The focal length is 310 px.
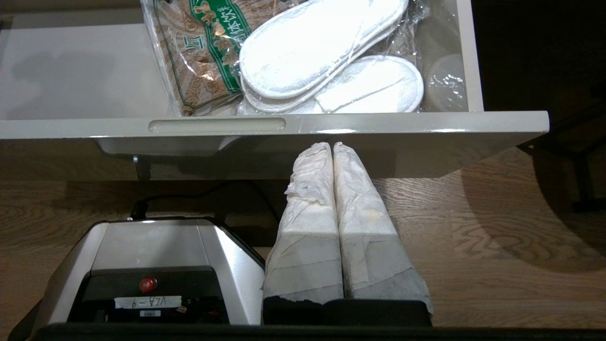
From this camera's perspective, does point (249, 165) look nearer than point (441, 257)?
Yes

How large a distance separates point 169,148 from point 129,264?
1.377ft

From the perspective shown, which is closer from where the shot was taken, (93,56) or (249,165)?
(249,165)

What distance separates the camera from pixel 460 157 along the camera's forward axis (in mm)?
313

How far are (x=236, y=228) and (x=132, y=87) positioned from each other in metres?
0.466

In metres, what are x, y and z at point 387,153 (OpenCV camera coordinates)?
(0.084, -0.019, 0.306)

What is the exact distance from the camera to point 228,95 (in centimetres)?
47.0

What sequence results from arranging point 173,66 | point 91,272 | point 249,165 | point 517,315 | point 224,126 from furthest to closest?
point 517,315 > point 91,272 > point 173,66 > point 249,165 > point 224,126

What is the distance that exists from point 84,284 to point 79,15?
0.505m

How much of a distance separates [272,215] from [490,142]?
651 millimetres

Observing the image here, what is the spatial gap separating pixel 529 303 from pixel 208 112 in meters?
0.926

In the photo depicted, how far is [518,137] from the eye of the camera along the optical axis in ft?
0.848

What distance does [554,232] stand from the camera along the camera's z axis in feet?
2.717

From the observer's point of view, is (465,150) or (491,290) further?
(491,290)

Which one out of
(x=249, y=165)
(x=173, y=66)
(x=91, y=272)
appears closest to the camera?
(x=249, y=165)

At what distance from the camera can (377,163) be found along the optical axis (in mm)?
338

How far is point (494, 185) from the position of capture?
833mm

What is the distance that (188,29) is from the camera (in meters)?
0.461

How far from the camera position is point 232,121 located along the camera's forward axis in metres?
0.261

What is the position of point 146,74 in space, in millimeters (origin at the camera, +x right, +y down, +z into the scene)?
(-266, -164, 509)

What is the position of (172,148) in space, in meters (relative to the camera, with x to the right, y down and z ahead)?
(-0.127, -0.022, 0.291)

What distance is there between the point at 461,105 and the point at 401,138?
11.0cm

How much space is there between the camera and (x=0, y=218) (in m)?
0.891
